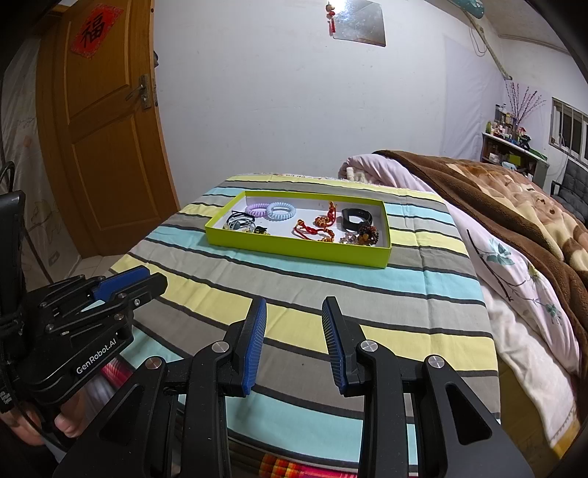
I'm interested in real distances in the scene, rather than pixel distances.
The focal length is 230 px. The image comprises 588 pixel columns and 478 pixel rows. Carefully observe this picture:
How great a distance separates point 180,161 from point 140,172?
0.364 m

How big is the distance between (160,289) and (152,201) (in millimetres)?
1131

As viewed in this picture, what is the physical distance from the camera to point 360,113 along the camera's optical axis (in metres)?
1.275

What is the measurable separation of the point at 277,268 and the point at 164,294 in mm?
163

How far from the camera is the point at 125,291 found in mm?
131

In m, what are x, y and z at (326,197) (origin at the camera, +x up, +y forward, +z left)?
(0.093, 0.418, -0.065)

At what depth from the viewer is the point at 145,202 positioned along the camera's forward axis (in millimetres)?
1042

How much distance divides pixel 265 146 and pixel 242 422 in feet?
4.638

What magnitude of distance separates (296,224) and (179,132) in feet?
4.061

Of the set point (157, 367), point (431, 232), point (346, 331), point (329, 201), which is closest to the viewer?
point (157, 367)

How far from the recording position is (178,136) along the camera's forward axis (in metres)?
1.160

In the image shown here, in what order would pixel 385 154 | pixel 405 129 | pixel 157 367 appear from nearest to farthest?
pixel 157 367, pixel 385 154, pixel 405 129

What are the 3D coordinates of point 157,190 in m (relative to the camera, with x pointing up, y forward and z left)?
(0.298, 1.010, 0.706)

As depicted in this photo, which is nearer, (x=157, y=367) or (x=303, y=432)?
(x=157, y=367)

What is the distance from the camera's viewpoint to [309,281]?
28.3cm

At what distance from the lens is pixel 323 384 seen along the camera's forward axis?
0.568 ft

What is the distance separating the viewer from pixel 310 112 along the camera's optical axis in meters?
1.233

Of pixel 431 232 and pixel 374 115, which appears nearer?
pixel 431 232

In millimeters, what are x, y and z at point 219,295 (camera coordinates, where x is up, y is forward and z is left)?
(-61, 268, 91)

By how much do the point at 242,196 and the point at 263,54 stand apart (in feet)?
3.772

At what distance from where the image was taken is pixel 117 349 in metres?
0.086

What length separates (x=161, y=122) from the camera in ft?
3.539

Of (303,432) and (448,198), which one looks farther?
(448,198)
